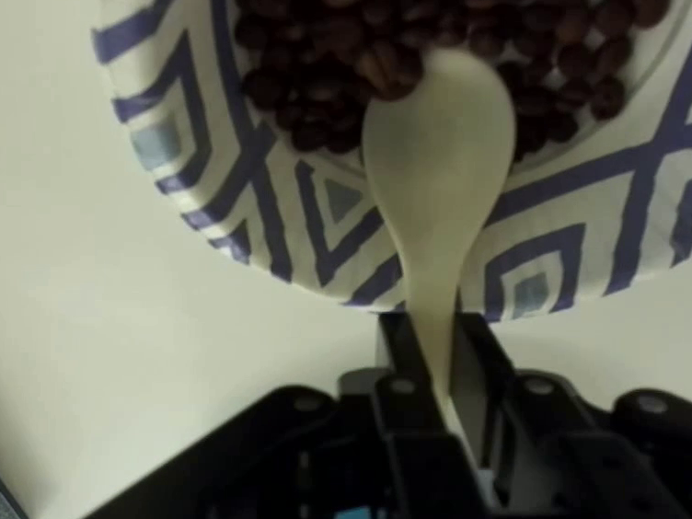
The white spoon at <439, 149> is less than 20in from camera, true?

Yes

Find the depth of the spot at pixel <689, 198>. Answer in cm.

15.5cm

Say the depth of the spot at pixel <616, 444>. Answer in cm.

10.3cm

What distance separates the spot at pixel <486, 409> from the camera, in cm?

13.9cm

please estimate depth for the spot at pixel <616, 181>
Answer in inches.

6.5in

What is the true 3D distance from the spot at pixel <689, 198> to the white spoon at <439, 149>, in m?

0.056m

